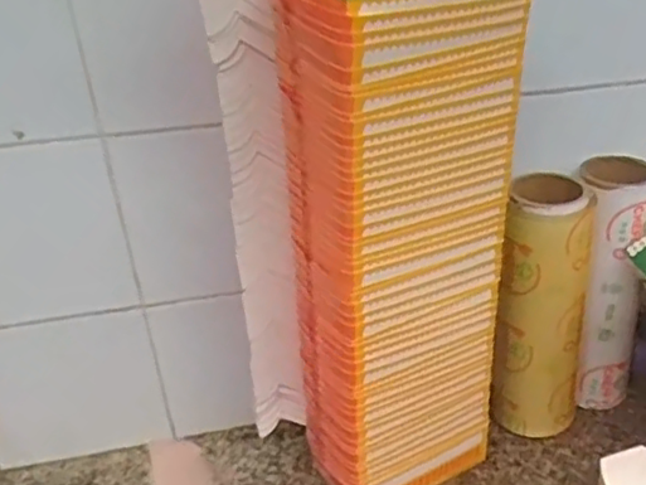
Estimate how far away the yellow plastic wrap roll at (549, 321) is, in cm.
87.7
